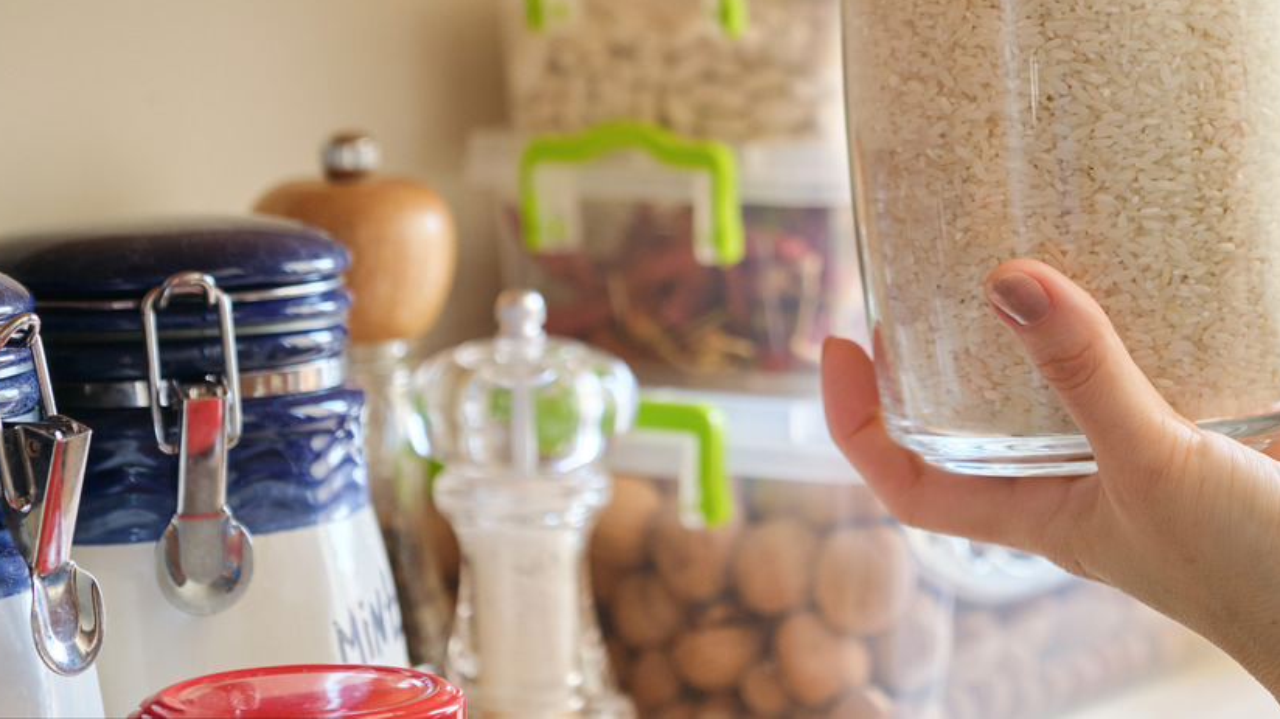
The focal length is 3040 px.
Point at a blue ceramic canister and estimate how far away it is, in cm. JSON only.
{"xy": [213, 443], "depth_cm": 73.0}
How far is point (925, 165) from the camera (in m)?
0.72
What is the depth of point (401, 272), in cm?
87.8
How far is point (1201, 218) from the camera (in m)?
0.71
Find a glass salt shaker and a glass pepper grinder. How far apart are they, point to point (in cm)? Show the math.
Glass salt shaker: at (525, 511), depth ≈ 88.5 cm
Glass pepper grinder: at (382, 365), depth ≈ 90.0 cm
Gap across the image ≈ 6.0 cm
Depth gap = 90.0 - 88.5 = 1.5 cm
Total distance = √(gap across the image² + depth gap²) = √(6.0² + 1.5²) = 6.2 cm
